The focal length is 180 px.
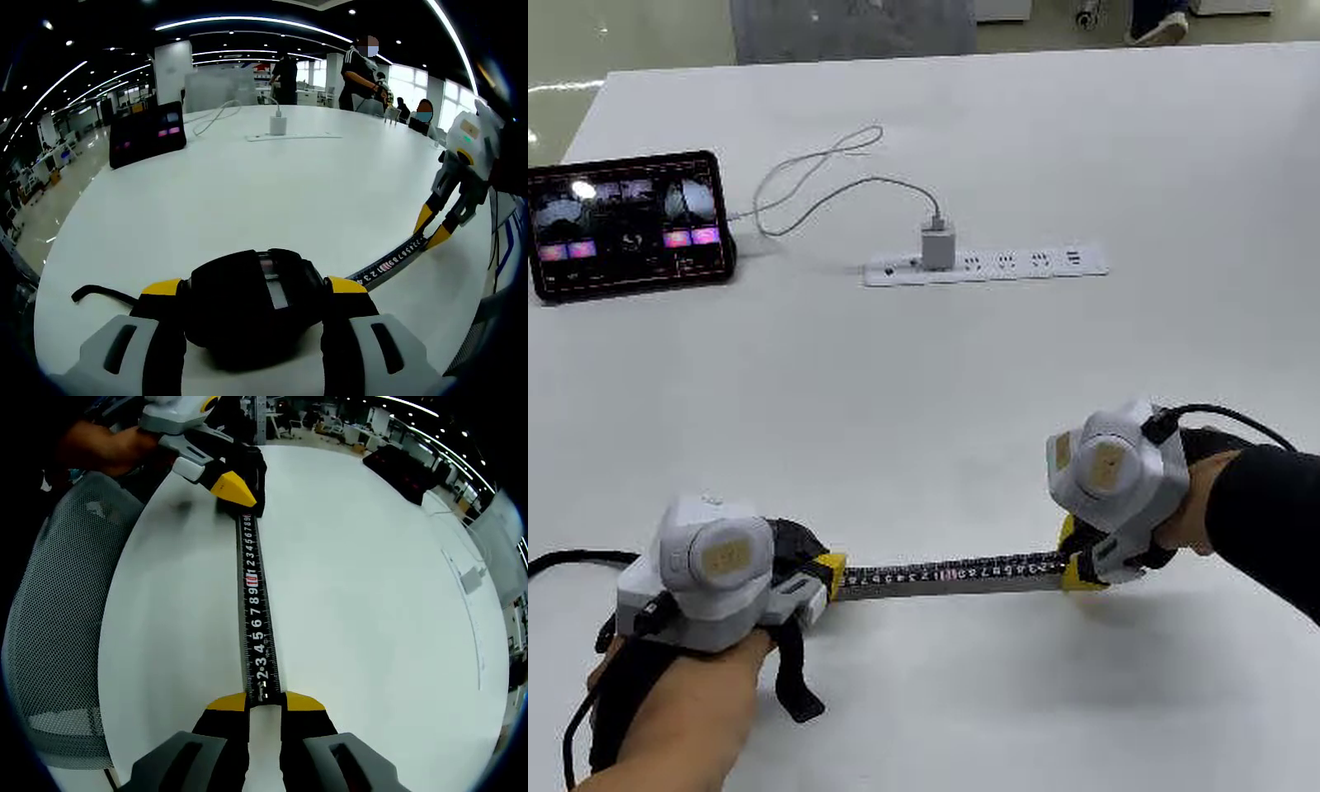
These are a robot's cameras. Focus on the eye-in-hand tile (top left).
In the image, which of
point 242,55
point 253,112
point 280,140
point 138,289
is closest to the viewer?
point 138,289

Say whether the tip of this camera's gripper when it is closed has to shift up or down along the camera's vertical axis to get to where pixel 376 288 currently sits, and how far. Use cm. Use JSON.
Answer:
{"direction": "down", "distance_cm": 3.6}

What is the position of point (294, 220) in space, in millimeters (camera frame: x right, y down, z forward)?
(44, 25, 222)

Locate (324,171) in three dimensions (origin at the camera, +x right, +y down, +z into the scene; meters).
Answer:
(0.125, -0.058, 0.323)

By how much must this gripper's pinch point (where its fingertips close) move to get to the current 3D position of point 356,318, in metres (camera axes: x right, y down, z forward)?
(0.039, -0.006, -0.060)

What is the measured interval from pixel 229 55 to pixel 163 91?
317.5 centimetres

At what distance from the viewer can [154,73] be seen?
2.838m

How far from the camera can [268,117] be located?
70.1cm

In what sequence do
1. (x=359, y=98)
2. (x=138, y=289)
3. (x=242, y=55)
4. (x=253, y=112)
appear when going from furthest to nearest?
(x=242, y=55) > (x=359, y=98) > (x=253, y=112) > (x=138, y=289)

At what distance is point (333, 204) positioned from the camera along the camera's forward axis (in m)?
0.244

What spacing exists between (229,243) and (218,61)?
272.13 inches

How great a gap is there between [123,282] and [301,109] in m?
1.070

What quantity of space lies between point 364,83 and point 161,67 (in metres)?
4.306

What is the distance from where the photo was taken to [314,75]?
16.094 feet

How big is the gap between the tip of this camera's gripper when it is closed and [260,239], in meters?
0.083

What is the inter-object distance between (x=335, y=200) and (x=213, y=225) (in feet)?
0.599

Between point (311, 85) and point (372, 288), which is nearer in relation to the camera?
point (372, 288)

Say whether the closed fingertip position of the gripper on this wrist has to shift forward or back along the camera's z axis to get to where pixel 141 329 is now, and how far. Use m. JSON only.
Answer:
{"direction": "back", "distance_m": 0.070}

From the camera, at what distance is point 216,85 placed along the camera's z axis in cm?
87.2

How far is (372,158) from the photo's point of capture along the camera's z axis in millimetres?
390

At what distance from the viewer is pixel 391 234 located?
0.193 meters

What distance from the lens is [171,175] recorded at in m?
0.310

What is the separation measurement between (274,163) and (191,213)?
0.192 metres

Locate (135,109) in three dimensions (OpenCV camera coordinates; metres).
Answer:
(-3.507, -2.585, 3.499)

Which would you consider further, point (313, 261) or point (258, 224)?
point (258, 224)

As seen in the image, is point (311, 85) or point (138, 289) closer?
point (138, 289)

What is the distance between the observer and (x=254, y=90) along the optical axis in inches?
37.49
